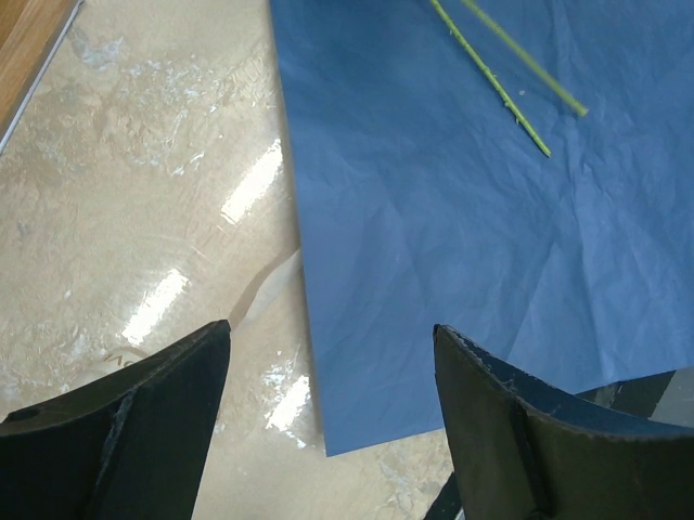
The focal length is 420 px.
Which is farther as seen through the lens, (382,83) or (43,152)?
(382,83)

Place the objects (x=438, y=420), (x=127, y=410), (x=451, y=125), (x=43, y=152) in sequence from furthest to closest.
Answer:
1. (x=451, y=125)
2. (x=438, y=420)
3. (x=43, y=152)
4. (x=127, y=410)

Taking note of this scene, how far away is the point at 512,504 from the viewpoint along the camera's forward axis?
3.10 inches

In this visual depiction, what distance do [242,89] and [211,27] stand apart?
51 millimetres

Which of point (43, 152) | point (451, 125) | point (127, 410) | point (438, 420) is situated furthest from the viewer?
point (451, 125)

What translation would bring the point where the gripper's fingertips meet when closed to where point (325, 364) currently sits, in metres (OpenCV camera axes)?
(-0.013, 0.051, 0.167)

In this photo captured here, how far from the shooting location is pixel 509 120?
14.97 inches

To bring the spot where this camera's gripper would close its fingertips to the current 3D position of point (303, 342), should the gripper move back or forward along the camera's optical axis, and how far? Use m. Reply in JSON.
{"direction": "forward", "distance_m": 0.184}

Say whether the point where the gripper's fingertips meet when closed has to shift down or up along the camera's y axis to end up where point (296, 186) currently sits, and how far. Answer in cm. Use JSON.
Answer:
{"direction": "up", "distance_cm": 8.0}

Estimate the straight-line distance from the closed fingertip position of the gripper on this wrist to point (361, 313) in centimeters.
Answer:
17.7

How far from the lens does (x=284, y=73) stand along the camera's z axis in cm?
31.5

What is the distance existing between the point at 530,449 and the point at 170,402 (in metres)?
0.08

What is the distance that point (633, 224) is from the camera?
1.346ft

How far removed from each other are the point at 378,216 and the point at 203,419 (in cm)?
23.5

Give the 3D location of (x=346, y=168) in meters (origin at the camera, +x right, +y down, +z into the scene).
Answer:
(-0.006, -0.073, 0.325)

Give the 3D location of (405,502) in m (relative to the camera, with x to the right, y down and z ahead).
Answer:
(0.043, 0.201, 0.353)

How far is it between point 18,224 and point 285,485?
26.9cm

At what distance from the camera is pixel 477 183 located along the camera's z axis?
0.37m

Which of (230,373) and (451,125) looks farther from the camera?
(451,125)

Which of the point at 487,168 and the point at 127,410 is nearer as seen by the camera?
the point at 127,410

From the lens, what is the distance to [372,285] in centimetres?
32.8

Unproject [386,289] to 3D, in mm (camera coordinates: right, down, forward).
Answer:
(25, 21, 332)

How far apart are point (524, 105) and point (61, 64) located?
372mm

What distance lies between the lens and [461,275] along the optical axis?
35.6cm

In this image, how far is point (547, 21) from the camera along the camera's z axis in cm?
39.2

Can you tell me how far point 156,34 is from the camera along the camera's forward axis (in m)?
0.31

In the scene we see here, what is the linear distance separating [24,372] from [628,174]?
1.753 feet
